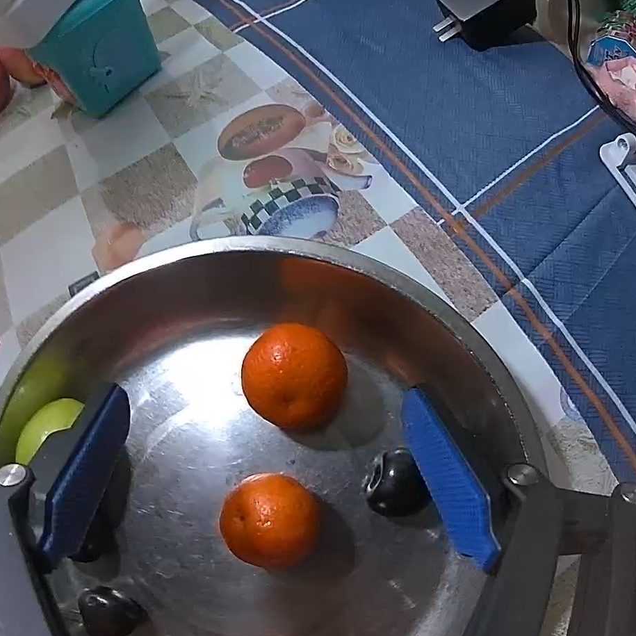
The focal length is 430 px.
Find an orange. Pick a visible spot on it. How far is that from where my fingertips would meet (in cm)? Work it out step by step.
Where the fingertips would meet: at (266, 394), depth ≈ 12.9 cm
Orange: at (293, 370), depth ≈ 14.5 cm
Forward = object depth − fingertip depth = 14.5 − 12.9 = 1.6 cm
Right of the fingertips ≈ 1.0 cm
Down from the fingertips ≈ -0.4 cm
Total distance = √(forward² + right² + down²) = √(1.6² + 1.0² + (-0.4)²) = 1.9 cm
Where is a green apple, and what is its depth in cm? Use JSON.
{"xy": [58, 414], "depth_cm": 15.7}
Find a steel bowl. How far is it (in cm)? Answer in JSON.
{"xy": [370, 618], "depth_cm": 12.8}
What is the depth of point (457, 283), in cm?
18.2
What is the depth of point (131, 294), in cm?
18.0
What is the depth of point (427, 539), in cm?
13.8
